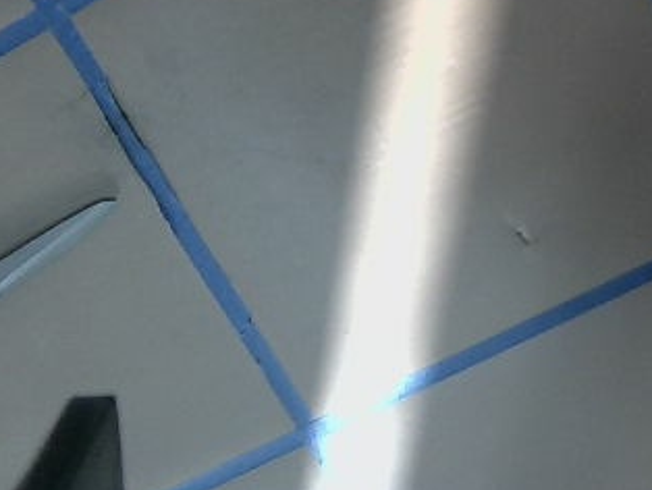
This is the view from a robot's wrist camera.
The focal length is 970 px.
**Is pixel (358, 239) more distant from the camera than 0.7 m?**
no

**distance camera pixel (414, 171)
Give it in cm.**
It's 44.0 cm away.

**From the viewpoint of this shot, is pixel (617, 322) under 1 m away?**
yes

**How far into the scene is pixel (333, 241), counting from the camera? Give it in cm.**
Somewhere near 45.2 cm.

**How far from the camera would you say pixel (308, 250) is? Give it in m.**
The depth is 0.453 m.

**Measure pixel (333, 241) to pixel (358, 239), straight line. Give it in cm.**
It's about 1.2 cm.

